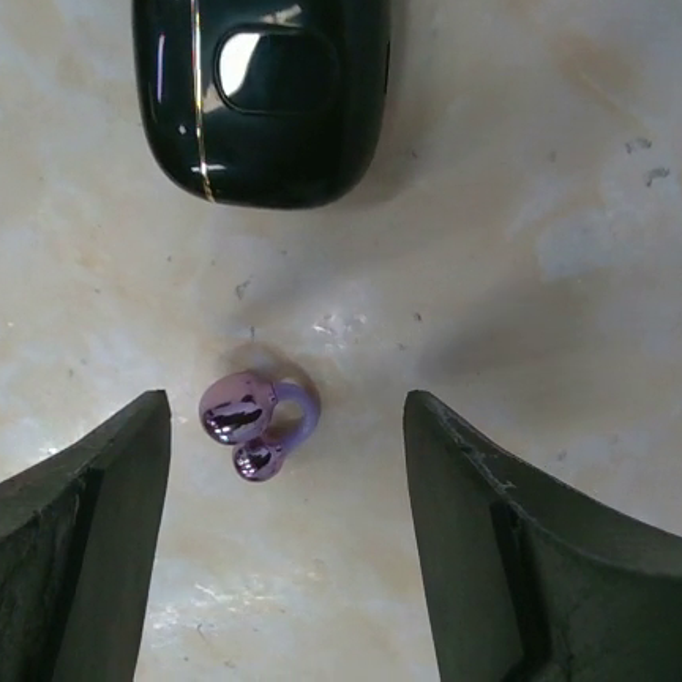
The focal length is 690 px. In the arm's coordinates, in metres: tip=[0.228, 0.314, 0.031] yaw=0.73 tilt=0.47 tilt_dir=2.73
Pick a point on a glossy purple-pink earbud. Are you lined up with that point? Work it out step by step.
Glossy purple-pink earbud: at (237, 404)
Where the gripper would land: (303, 364)
Offset right in the picture ~ -0.012 m
Offset up in the picture ~ -0.006 m
Picture right, in the arm's axes = (cos(yaw), sin(yaw)) = (cos(0.73), sin(0.73)) = (0.745, 0.667)
Picture up, in the arm's axes = (-sin(yaw), cos(yaw)) = (-0.667, 0.745)
Move = offset right * picture right + offset up * picture up = -0.012 * (0.745, 0.667) + (-0.006) * (-0.667, 0.745) = (-0.005, -0.012) m
New position = tip + move = (0.228, 0.314) + (-0.005, -0.012) = (0.223, 0.302) m
Distance to move = sqrt((-0.005)**2 + (-0.012)**2) = 0.013 m
Lined up (within 0.02 m)? 0.013 < 0.02, so yes
